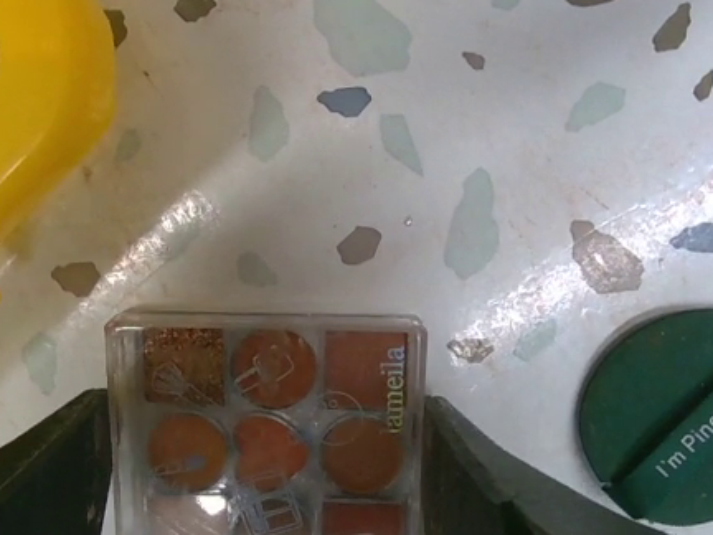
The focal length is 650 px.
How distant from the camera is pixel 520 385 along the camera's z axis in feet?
0.502

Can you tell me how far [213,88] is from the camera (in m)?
0.141

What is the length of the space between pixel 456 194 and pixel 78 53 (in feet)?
0.288

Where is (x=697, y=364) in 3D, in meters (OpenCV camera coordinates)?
(0.075, 0.022, 0.148)

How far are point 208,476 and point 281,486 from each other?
0.016 meters

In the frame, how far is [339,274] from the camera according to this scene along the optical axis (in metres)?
0.148

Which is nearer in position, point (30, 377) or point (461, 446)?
point (461, 446)

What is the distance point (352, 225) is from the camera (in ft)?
0.480

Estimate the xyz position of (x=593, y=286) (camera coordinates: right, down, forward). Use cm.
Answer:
(5.4, 0.4, 15.1)

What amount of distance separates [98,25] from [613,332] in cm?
12.4

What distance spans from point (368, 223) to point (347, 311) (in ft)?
0.067

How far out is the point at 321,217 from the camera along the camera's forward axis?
14.6 centimetres

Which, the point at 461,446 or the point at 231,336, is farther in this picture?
the point at 231,336

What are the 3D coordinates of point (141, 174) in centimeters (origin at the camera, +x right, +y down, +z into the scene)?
(-4.9, -2.1, 14.3)

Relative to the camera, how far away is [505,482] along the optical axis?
9.2cm

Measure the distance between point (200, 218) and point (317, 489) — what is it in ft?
0.214

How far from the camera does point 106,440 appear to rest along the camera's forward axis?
4.91 inches

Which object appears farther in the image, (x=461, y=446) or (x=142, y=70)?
(x=142, y=70)

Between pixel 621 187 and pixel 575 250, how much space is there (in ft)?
0.055

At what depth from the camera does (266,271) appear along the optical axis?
14.7 cm

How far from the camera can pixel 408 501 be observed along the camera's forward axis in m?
0.136
